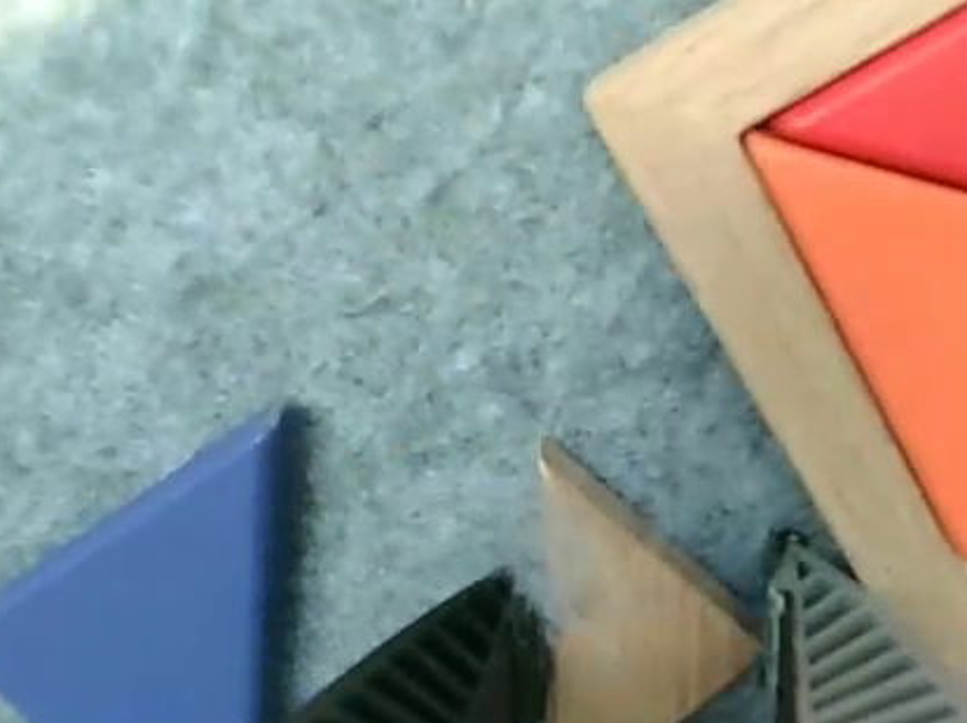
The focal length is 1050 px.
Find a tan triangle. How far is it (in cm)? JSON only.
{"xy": [628, 668], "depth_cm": 11.9}
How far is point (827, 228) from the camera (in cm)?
9.0
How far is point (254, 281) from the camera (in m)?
0.10
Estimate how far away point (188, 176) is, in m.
0.10
